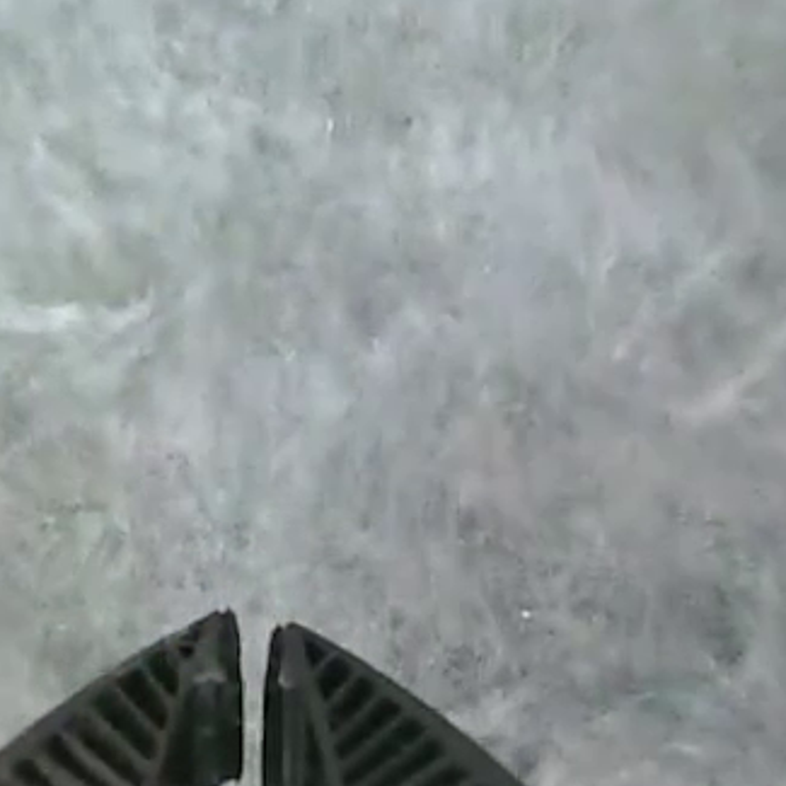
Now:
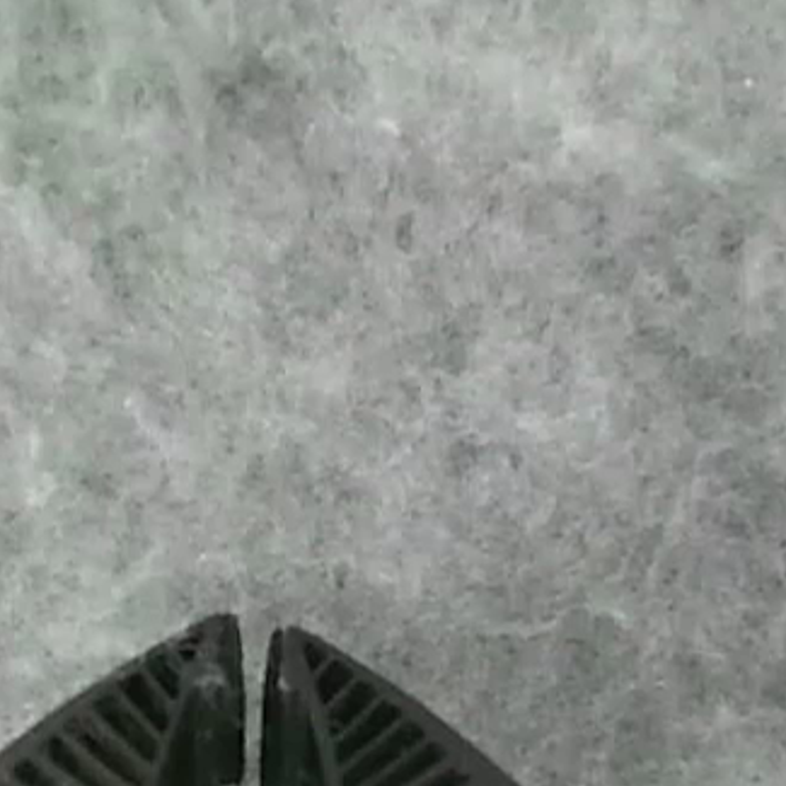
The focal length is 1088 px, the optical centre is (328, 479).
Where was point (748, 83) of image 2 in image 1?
[523, 619]
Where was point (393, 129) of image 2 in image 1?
hidden
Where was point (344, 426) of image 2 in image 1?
out of view
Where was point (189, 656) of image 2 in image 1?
on the gripper
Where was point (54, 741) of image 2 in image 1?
on the gripper
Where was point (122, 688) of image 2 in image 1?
on the gripper
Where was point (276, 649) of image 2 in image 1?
on the gripper
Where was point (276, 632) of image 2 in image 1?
on the gripper
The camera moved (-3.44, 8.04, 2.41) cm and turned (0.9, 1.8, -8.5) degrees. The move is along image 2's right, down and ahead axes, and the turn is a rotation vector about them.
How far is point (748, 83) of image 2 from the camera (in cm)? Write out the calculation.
Same point in image 1: (523, 619)
Lens distortion: small
With the camera's turn undone = (523, 619) rotated by (-0.9, -1.8, 8.5) degrees = (464, 660)
Parallax in y = 660 - 83 = 577 px
Pixels from centre = 660 - 479 = 181 px
Depth = (focal length · move down - pixels from centre · move ahead) / parallax = (1088 · 8.04 - 181 · 2.41) / 577 = (8747.52 - 436.21) / 577 = 8311.31 / 577 = 14.4 cm
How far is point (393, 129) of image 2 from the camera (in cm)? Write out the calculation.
Same point in image 1: hidden, so can't triangulate
Depth by eye ≈ 14.1 cm
